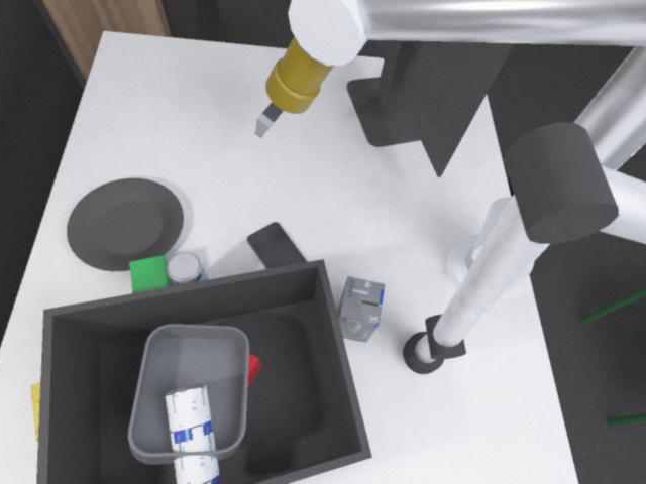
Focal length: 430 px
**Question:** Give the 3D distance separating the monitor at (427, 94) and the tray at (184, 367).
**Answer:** 67.5 cm

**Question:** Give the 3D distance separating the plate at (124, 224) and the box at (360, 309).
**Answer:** 50.8 cm

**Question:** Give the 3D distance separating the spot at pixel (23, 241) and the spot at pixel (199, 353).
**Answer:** 63.3 cm

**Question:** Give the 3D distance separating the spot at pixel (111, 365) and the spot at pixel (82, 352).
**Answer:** 7.3 cm

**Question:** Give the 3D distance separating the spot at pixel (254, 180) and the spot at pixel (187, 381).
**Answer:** 45.4 cm

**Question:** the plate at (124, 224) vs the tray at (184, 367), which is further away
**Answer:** The plate

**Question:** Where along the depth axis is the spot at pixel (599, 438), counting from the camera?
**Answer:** 145.9 cm

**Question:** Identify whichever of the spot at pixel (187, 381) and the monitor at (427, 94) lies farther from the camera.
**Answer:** The monitor at (427, 94)

